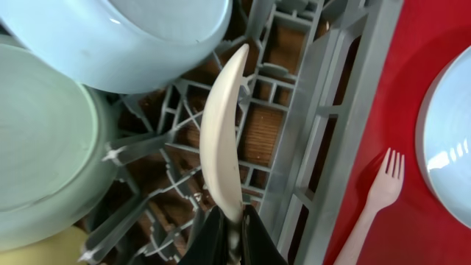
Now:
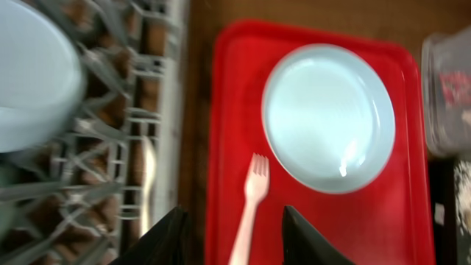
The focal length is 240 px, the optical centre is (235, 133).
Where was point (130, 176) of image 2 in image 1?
[241, 147]
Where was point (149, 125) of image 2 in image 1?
[277, 90]
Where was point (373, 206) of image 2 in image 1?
out of view
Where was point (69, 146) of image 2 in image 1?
[182, 95]
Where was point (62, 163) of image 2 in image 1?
[171, 115]
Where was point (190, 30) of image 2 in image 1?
out of view
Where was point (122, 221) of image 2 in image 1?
hidden
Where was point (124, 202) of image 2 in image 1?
hidden
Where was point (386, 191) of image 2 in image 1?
out of view
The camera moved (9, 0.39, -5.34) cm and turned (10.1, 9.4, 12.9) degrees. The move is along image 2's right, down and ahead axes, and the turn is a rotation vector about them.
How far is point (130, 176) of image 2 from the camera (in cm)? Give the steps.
In image 1: (241, 147)
Lens distortion: small
Without the rotation = (241, 147) rotated by (-10.1, -9.4, -12.9) degrees = (209, 193)
Shift in x = 209 − 130 = 79 px
Pixels from centre = 209 − 235 = -26 px
Depth = (focal length × move right − pixels from centre × move ahead) / shift = (240 × 9 − (-26) × (-5.34)) / 79 = (2160 − 138.84) / 79 = 2021.16 / 79 = 25.6 cm
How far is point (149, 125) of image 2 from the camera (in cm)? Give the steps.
In image 1: (277, 90)
Lens distortion: small
Without the rotation = (277, 90) rotated by (-10.1, -9.4, -12.9) degrees = (231, 129)
Shift in x = 231 − 149 = 82 px
Pixels from centre = 231 − 235 = -4 px
Depth = (focal length × move right − pixels from centre × move ahead) / shift = (240 × 9 − (-4) × (-5.34)) / 82 = (2160 − 21.36) / 82 = 2138.64 / 82 = 26.1 cm
